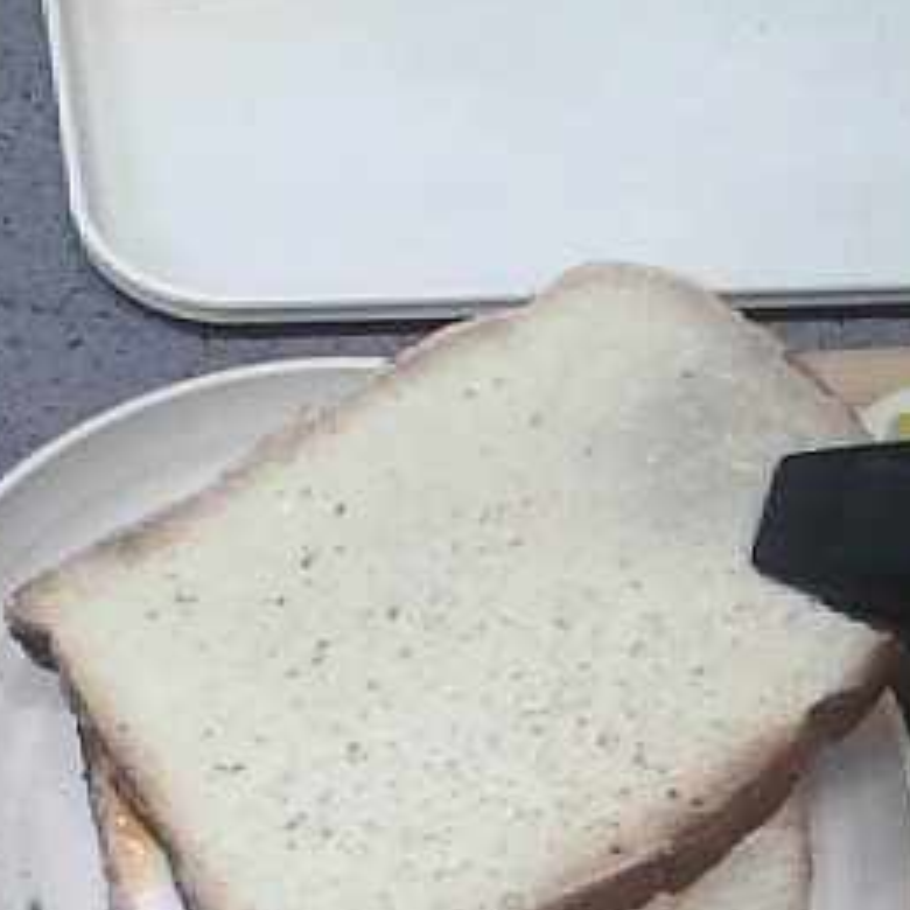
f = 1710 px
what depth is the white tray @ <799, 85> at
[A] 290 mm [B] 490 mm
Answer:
[B]
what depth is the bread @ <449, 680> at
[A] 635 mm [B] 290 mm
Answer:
[B]
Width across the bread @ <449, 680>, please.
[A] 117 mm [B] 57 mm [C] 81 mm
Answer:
[A]
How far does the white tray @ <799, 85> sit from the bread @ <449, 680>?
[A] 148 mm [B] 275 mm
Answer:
[B]
